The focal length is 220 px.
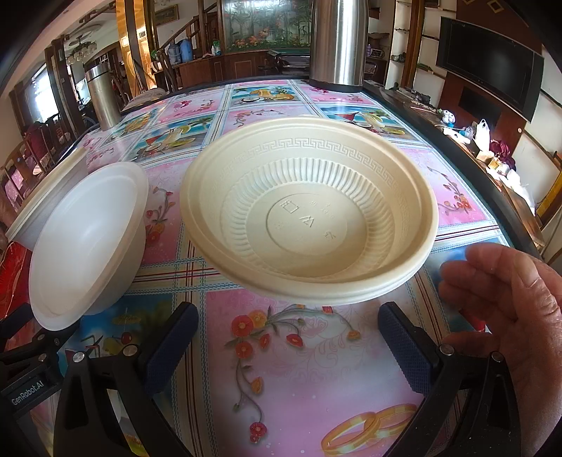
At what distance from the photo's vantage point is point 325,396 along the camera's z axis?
0.279 ft

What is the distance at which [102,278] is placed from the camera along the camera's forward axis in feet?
0.233

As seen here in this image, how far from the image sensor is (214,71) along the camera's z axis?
81.05 inches

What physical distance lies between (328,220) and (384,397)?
0.118 m

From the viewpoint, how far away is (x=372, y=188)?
0.481 ft

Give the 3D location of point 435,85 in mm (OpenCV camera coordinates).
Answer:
(1694, -1783, 1522)

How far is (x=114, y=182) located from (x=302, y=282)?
6.39 inches

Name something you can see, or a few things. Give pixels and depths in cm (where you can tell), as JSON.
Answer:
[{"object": "cream ribbed bowl", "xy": [309, 211], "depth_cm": 15.3}, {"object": "tall steel flask", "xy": [337, 42]}, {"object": "bright patterned cloth", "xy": [299, 369], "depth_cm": 9.4}, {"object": "steel bin", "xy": [104, 94]}]

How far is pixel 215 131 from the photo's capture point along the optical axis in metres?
0.240

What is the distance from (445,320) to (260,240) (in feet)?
0.438

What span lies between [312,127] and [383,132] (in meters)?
0.159

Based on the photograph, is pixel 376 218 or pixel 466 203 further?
pixel 466 203

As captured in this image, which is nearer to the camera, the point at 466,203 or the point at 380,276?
the point at 380,276

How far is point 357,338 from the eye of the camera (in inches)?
4.04

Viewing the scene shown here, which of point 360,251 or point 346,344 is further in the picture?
point 360,251

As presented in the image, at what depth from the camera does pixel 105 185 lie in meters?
0.124

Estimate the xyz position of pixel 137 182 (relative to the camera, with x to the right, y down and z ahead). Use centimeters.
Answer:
(-9.6, -3.8, 11.1)

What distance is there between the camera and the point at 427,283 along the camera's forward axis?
0.389 ft
